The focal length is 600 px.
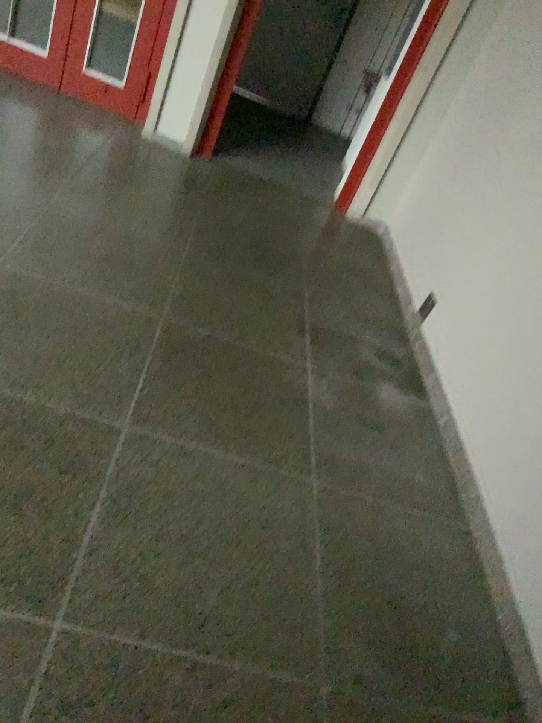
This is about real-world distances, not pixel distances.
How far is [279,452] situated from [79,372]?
2.46 feet

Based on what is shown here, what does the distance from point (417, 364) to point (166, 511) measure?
165 centimetres

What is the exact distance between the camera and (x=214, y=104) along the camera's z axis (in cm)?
405

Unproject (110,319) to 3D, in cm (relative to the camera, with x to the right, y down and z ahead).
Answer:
(-63, -14, 236)

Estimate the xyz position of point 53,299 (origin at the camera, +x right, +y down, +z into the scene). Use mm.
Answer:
(-840, -211, 2316)

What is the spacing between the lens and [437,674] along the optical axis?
1644 mm

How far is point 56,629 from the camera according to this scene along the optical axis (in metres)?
1.36

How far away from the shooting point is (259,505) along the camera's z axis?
1894 millimetres

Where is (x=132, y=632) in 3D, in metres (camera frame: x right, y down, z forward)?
(-0.33, 0.66, 1.42)

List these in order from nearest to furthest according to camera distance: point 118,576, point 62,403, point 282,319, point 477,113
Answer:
1. point 118,576
2. point 62,403
3. point 282,319
4. point 477,113

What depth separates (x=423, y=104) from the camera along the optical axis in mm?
3945

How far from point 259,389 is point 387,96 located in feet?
8.66

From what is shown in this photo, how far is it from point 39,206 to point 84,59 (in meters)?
1.77

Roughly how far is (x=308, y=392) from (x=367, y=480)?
18.0 inches

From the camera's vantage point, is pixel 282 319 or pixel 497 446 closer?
pixel 497 446

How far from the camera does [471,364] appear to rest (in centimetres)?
263

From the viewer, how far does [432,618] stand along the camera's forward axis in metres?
1.79

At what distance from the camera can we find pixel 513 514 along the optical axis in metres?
2.03

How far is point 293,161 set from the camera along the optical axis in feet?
16.1

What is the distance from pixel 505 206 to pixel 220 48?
216cm

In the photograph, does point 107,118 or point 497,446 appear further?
point 107,118

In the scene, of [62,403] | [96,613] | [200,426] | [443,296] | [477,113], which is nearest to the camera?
[96,613]

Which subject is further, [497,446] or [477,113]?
[477,113]
